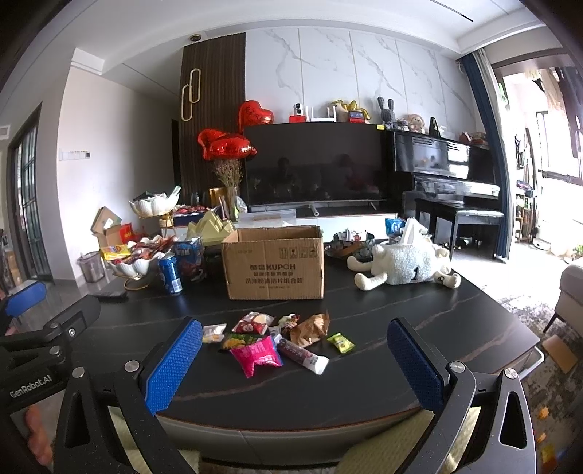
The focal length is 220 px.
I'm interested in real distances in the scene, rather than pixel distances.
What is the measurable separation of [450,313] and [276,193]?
1679mm

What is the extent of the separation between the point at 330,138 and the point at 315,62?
86.5cm

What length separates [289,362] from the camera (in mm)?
347

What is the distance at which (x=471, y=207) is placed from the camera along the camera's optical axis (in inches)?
58.48

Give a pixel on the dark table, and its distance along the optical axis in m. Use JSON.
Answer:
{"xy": [474, 321], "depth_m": 0.367}

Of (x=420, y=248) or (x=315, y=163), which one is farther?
(x=315, y=163)

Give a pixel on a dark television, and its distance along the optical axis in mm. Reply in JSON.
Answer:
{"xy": [317, 164], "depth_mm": 1800}

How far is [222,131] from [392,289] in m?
1.902

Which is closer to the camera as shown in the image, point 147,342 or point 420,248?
point 147,342

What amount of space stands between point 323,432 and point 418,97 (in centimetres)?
264.2

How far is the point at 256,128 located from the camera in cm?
165.8

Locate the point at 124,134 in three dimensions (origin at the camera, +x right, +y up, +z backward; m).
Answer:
(-2.236, 1.525, -1.999)

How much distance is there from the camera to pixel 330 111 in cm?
168.5

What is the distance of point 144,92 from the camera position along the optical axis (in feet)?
6.866

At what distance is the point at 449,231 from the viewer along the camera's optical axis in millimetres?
1804

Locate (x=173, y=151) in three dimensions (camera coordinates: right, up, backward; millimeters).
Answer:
(-2233, 1818, -3395)

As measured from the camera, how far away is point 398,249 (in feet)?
1.833

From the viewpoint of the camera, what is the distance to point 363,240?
2.429ft

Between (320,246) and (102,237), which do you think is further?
(102,237)
